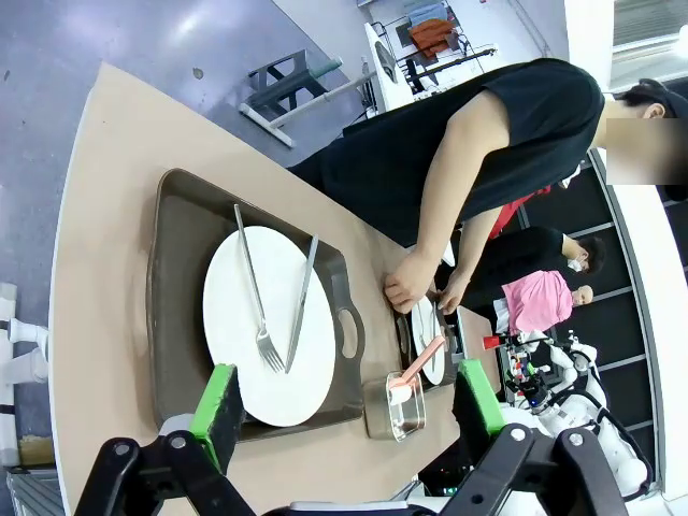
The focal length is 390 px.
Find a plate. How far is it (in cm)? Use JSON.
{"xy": [231, 324], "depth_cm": 42.2}
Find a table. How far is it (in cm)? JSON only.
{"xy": [98, 270], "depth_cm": 30.8}
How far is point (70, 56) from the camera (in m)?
1.110
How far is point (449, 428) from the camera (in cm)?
107.0
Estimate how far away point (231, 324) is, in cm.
42.2
